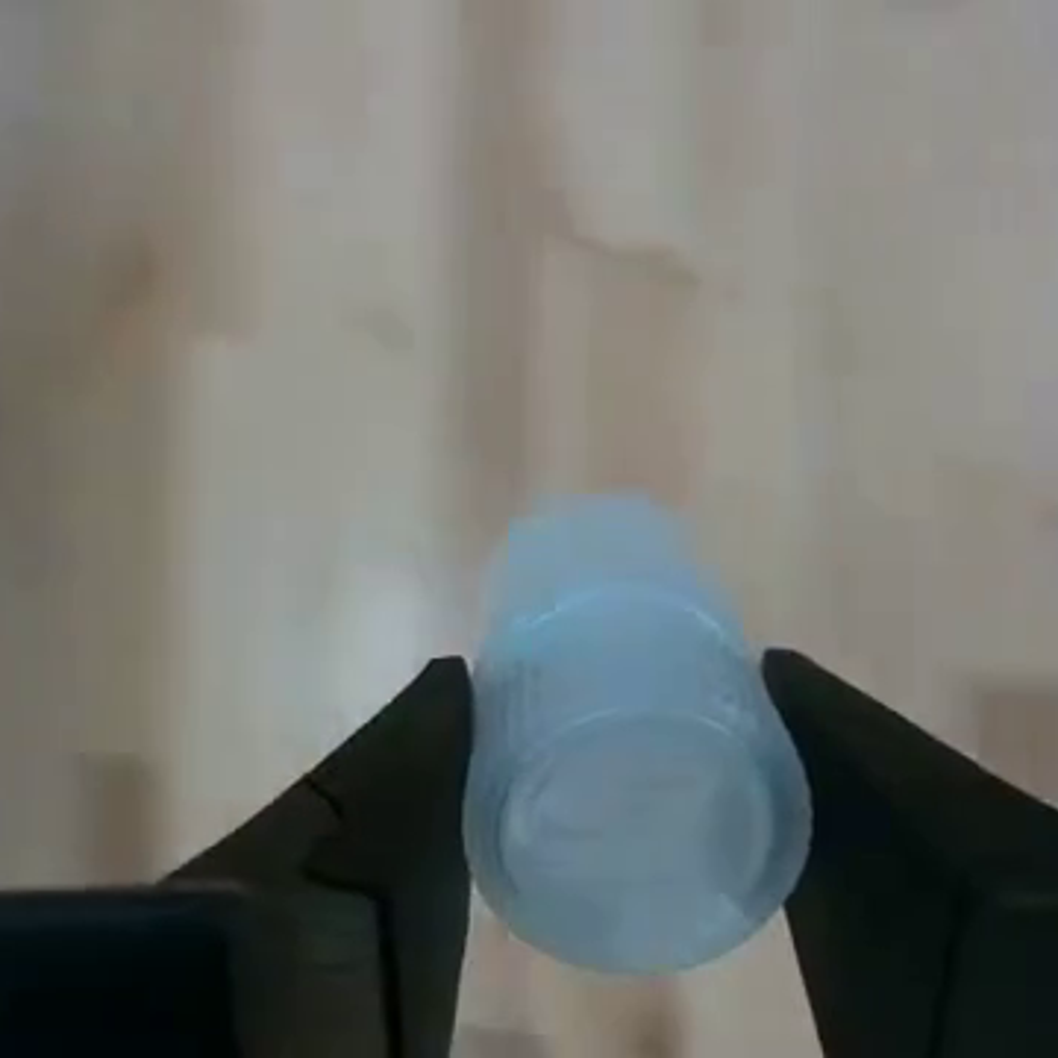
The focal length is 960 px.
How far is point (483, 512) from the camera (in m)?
0.314
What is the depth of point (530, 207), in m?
0.317
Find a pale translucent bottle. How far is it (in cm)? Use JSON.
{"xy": [636, 812], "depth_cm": 8.3}
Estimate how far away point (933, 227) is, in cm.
30.1
